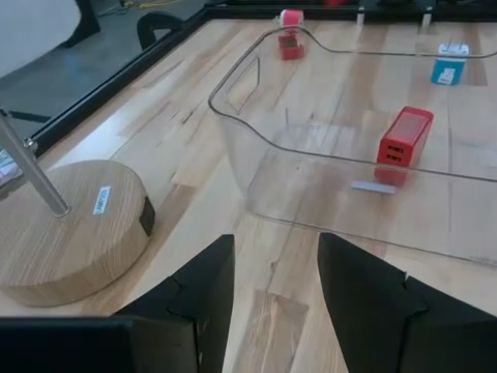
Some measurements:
If I poke the white-and-blue cube at column 448, row 66 on its right side, will it slide toward the centre of the photo?
[a] yes [b] no
[a]
If the image were mistakenly rotated 180 degrees, which side of centre would the red block at column 405, row 138 land on, left or right?
[a] right [b] left
[b]
If the image is read out row by row starting from the top, is the white-and-blue cube at column 448, row 66 reached after the red block at column 405, row 138?
[a] no [b] yes
[a]
After mirroring the image top-to-bottom, which would appear higher, the white-and-blue cube at column 448, row 66 or the red block at column 405, row 138?
[a] the red block [b] the white-and-blue cube
[a]
